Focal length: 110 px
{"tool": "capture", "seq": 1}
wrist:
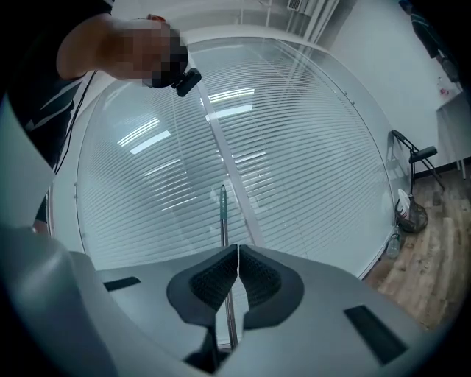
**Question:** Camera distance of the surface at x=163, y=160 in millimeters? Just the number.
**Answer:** 374

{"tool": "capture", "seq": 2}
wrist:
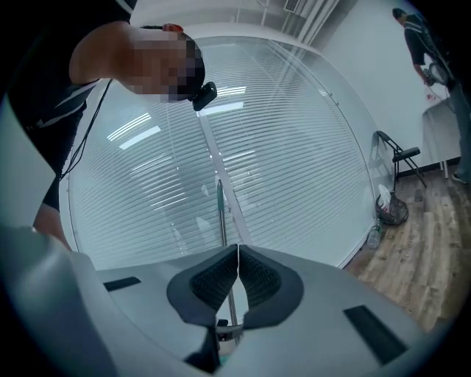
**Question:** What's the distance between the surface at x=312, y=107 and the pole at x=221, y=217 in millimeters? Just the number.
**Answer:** 801

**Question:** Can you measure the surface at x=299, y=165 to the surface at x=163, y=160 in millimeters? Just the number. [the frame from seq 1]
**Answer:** 513

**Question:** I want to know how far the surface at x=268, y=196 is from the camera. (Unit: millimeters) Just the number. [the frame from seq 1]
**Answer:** 357

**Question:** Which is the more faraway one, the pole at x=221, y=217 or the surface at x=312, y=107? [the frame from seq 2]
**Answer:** surface at x=312, y=107

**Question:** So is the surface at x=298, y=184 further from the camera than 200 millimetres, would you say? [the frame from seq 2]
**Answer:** yes

